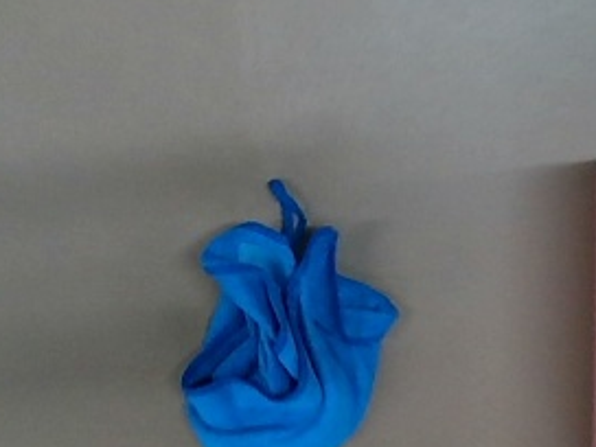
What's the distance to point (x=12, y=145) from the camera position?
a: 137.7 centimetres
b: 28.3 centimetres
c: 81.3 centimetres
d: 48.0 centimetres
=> d
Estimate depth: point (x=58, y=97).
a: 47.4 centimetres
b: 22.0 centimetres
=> a
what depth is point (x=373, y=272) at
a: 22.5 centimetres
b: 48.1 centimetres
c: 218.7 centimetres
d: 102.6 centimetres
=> b
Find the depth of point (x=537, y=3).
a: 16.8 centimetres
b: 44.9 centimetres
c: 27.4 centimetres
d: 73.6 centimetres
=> b
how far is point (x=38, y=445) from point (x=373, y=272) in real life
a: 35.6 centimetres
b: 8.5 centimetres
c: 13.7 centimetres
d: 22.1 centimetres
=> d
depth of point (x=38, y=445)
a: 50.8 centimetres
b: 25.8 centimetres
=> a
